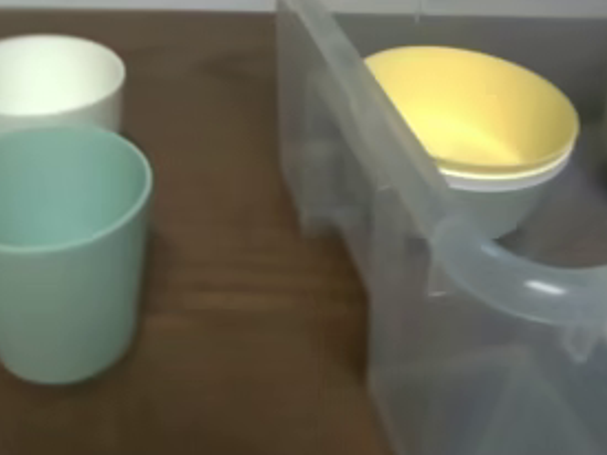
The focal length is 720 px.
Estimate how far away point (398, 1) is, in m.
0.401
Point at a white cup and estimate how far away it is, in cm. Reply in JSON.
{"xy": [27, 82], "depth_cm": 35.9}
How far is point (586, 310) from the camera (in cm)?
16.5
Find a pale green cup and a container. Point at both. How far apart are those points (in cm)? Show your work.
Pale green cup: pixel (47, 188), depth ≈ 30.5 cm
Container: pixel (533, 327), depth ≈ 17.9 cm
Gap across the image ≈ 17.0 cm
Depth gap = 30.5 − 17.9 = 12.6 cm
Straight-line distance = √(gap across the image² + depth gap²) = √(17.0² + 12.6²) = 21.2 cm
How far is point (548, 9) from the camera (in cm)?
43.1
